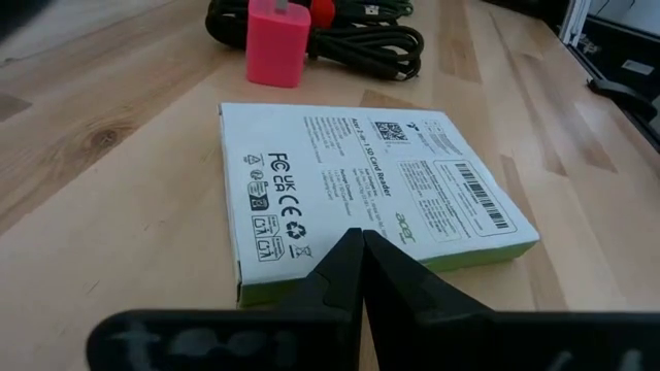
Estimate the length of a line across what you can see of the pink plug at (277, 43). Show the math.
Physical span ≈ 3.6 cm
Opposite edges: (246, 41), (305, 45)
Span in the image = √((305 − 246)² + (45 − 41)²) = 59 px
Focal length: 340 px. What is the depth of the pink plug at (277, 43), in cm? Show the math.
Depth = focal length × physical span ÷ span in the image = 340 × 3.6 ÷ 59 = 20.7 cm
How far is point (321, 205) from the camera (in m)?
0.132
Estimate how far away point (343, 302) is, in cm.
6.1
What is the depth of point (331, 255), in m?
0.085
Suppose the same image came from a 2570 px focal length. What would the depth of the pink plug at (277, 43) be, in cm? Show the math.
Depth = focal length × physical span ÷ span in the image = 2570 × 3.6 ÷ 59 = 156.8 cm
